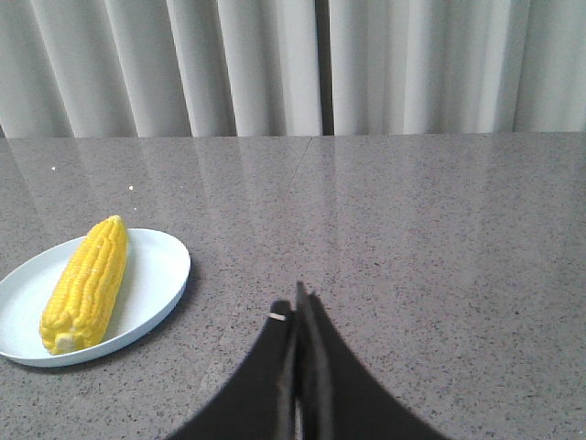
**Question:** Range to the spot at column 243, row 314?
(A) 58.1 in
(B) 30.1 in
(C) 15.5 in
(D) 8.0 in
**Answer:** (C)

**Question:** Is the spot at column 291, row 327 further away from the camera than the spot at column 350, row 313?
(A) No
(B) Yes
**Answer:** (A)

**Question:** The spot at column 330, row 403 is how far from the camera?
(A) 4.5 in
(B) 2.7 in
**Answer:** (B)

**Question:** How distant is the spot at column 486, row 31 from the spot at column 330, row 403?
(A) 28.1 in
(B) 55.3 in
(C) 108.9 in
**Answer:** (A)

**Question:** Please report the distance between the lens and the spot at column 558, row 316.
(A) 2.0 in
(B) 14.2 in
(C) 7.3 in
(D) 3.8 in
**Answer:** (B)

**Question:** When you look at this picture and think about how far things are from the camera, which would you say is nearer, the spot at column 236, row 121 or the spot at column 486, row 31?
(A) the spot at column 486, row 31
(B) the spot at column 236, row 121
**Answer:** (A)

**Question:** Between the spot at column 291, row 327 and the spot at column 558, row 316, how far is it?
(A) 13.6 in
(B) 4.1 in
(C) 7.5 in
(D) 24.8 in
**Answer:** (A)

